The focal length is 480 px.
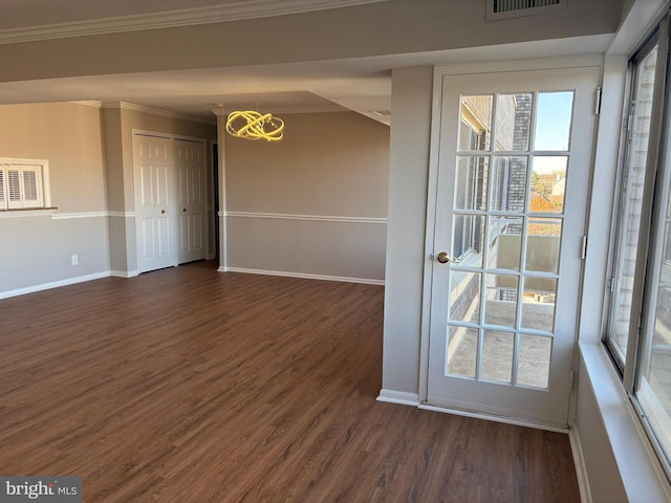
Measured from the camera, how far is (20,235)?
5559mm

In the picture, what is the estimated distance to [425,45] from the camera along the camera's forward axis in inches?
97.3

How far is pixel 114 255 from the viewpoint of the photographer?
22.3 feet

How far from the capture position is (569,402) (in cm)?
268

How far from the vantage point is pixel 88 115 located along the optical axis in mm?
6328

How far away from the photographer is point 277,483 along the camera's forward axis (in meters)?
2.21

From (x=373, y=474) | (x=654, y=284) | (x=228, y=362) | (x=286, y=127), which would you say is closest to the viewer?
(x=654, y=284)

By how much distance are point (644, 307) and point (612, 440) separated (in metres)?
0.50

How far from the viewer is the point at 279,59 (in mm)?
2773

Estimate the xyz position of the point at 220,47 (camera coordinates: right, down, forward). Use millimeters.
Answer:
(-698, -1240, 2912)

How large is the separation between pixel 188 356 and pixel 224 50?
228cm

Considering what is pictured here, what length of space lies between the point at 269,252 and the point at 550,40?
5.33 meters

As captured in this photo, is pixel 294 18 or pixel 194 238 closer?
pixel 294 18

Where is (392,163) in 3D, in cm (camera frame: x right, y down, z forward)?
(35, -53, 291)

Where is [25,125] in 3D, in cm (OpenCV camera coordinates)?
(-354, -144, 548)

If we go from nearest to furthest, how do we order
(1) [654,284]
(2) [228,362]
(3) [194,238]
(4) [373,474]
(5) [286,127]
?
(1) [654,284], (4) [373,474], (2) [228,362], (5) [286,127], (3) [194,238]

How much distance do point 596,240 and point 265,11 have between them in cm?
223

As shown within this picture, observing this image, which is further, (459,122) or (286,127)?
(286,127)

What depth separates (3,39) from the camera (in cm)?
345

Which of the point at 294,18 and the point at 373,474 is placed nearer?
the point at 373,474

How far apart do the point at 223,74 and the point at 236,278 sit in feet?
13.4

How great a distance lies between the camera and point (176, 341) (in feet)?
13.6

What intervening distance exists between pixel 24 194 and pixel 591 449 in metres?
6.07
